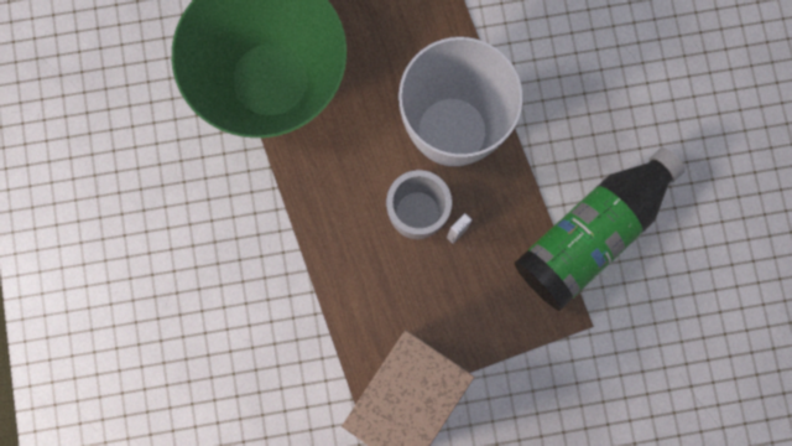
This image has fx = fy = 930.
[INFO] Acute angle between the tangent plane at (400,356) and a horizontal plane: 0 deg
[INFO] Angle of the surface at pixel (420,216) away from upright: 90 deg
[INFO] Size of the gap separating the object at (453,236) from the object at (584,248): 5.1 centimetres
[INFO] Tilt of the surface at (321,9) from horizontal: 67 deg
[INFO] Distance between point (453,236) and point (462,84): 13.6 centimetres
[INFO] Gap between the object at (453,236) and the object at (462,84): 4.1 centimetres
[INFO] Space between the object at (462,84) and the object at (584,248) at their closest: 8.6 centimetres
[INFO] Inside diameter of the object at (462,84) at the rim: 9.4 centimetres
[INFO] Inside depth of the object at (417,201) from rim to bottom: 5.7 centimetres
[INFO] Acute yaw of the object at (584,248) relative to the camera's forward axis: 47 deg
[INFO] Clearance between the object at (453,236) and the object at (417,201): 0.7 centimetres
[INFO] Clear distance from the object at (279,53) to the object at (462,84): 5.4 centimetres
